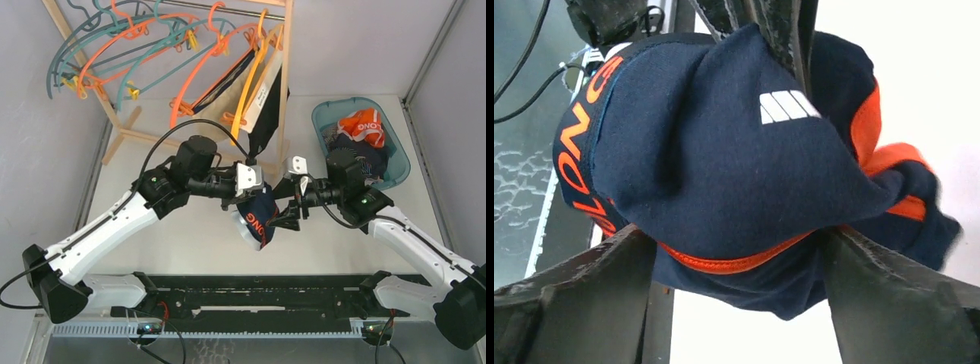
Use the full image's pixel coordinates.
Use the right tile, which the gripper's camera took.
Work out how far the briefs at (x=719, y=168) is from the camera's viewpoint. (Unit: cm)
9.3 centimetres from the camera.

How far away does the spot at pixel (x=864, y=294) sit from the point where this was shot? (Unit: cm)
Around 9.7 centimetres.

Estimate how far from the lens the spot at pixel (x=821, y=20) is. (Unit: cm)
Looks like 50.8 centimetres.

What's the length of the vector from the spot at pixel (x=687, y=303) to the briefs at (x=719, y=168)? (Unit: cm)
Straight line: 29.3 centimetres.

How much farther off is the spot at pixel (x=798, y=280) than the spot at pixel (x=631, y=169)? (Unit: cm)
3.7 centimetres farther.

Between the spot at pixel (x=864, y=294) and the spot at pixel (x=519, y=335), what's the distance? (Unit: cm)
Best guess: 8.2 centimetres.

